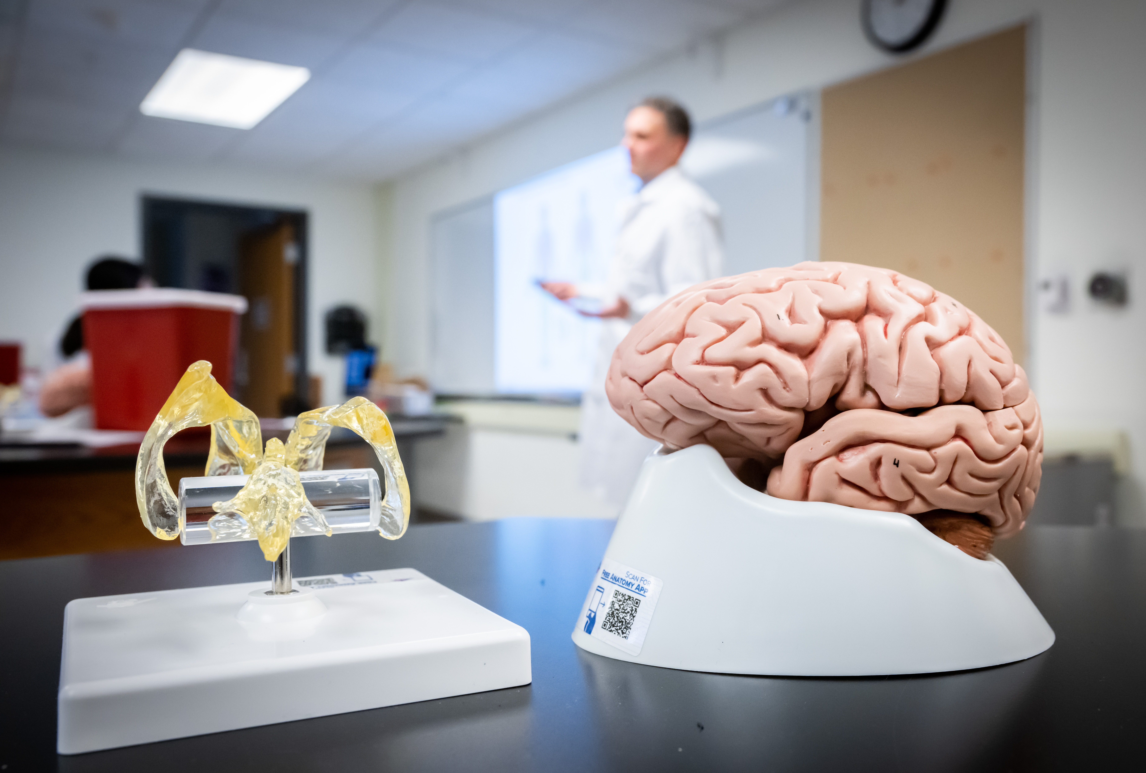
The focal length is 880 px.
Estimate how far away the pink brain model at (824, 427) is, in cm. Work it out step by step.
Edge pixels: (612, 353), (1039, 482)
True size ~ 30.2 cm
Size in pixels = sqrt((1039 - 612)**2 + (482 - 353)**2) = 446 px
Depth = focal length * true size / size in pixels = 880 * 30.2 / 446 = 59.6 cm
